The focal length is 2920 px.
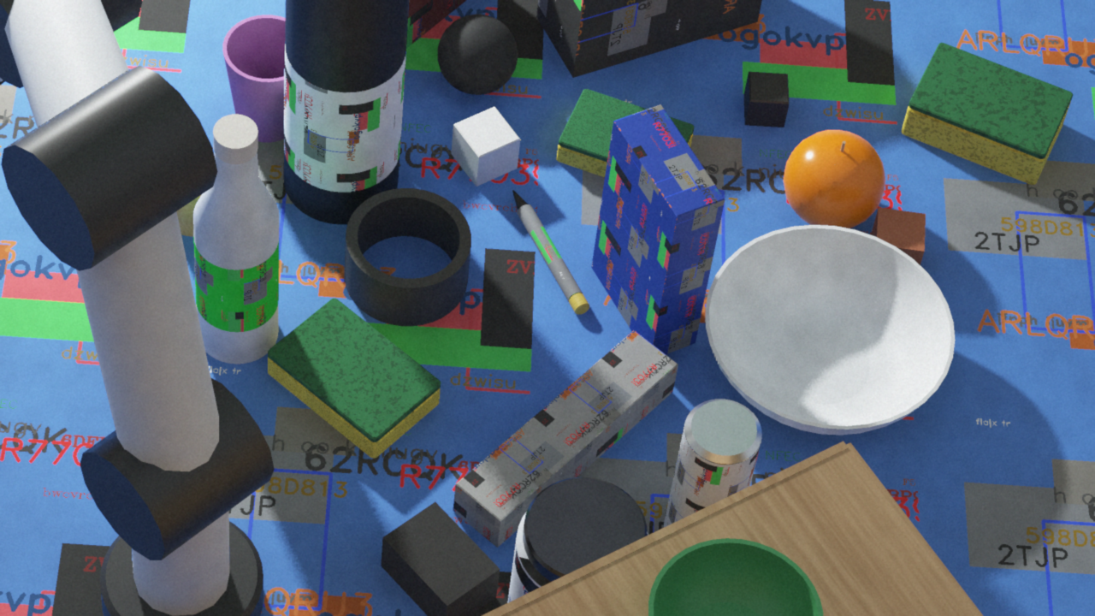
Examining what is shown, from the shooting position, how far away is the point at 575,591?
168.6 cm

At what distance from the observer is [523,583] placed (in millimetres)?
1960

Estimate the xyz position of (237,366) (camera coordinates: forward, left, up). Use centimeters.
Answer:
(214.0, 22.7, -4.3)

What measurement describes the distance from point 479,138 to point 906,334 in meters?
0.36

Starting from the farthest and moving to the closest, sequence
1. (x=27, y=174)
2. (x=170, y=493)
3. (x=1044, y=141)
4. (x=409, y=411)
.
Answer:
(x=1044, y=141) → (x=409, y=411) → (x=170, y=493) → (x=27, y=174)

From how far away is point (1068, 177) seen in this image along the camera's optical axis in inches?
90.93

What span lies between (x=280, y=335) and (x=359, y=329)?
66 mm

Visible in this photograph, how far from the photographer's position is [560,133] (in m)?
2.29

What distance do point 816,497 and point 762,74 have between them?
0.64 m

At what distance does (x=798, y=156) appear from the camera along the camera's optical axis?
2.22 metres

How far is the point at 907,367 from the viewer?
2.17 meters

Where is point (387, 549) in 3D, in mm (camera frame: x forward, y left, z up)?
(2023, 110, -167)

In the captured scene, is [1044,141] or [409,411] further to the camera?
[1044,141]

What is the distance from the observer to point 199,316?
83.49 inches

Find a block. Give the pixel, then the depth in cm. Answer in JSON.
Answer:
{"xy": [439, 565], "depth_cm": 200.9}

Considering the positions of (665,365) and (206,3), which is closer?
(665,365)

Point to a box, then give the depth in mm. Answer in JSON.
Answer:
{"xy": [565, 436], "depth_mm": 2082}

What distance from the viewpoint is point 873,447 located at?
84.34 inches

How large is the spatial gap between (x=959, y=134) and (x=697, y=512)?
0.67 m
